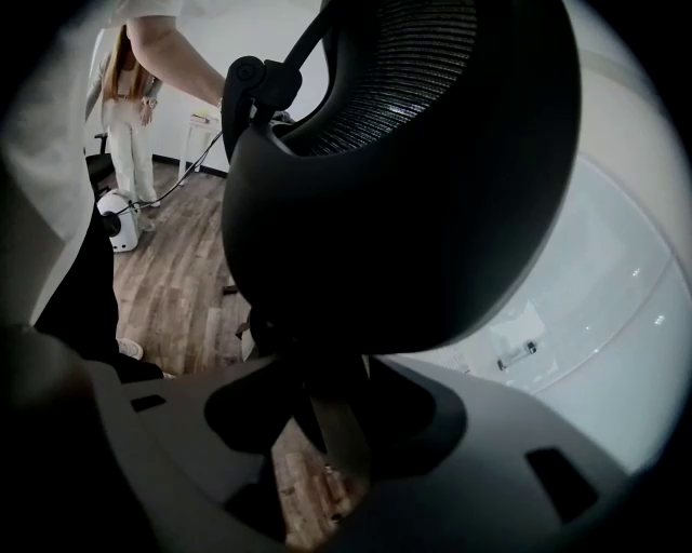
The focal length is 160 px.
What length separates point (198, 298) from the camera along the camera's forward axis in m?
0.888

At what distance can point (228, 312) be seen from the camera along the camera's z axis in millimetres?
968

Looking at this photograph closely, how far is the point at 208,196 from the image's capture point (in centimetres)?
148.4

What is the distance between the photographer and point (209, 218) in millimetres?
1317

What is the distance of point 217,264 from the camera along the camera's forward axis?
3.687 ft

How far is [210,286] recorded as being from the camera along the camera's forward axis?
989mm

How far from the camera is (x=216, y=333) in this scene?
0.847 meters

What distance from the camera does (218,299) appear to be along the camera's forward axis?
0.977 meters

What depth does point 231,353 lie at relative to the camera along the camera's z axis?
2.729 feet
